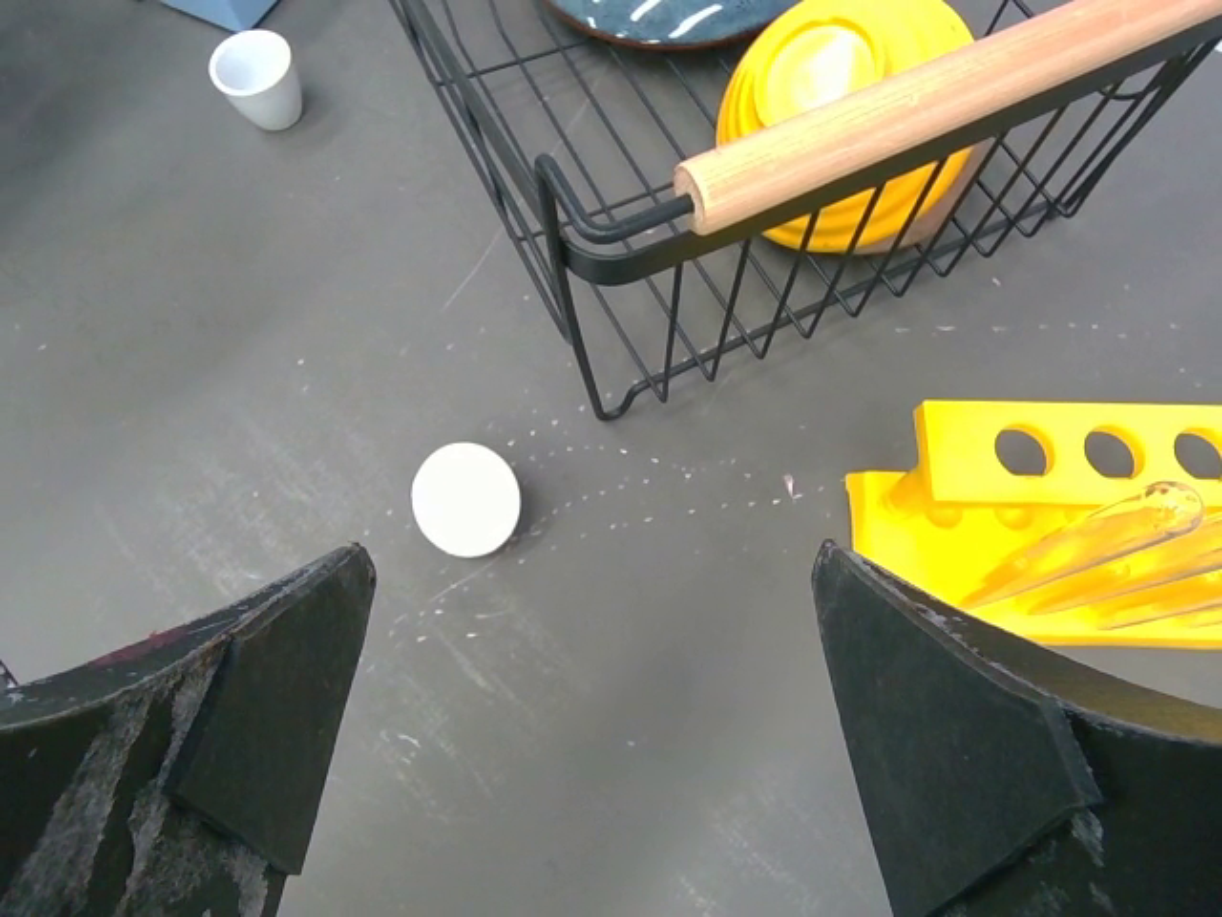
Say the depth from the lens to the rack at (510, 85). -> Approximately 446mm
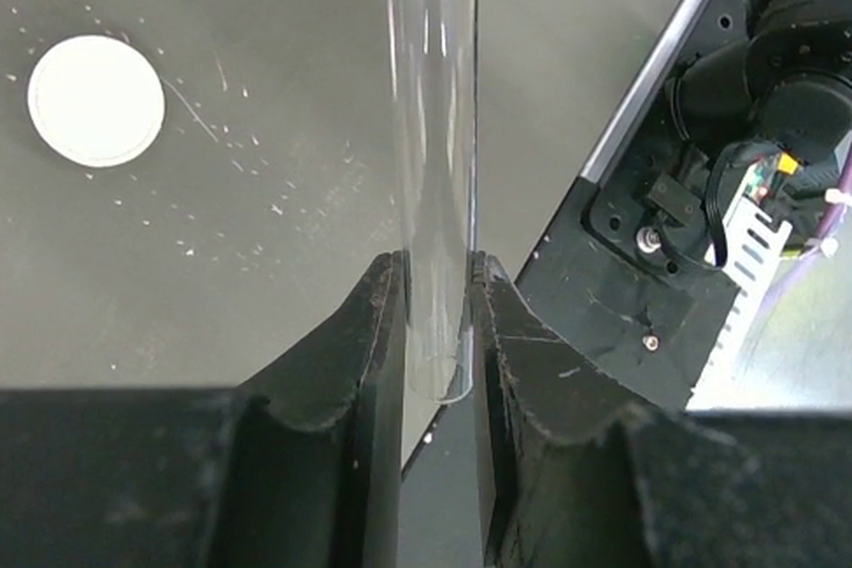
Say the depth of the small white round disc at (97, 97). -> Approximately 277mm
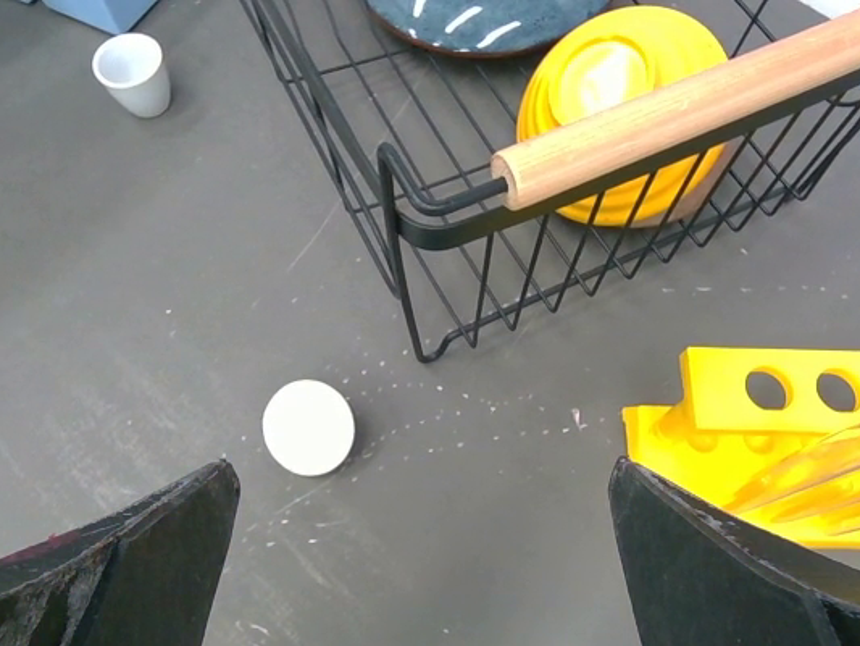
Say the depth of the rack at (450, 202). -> Approximately 190mm
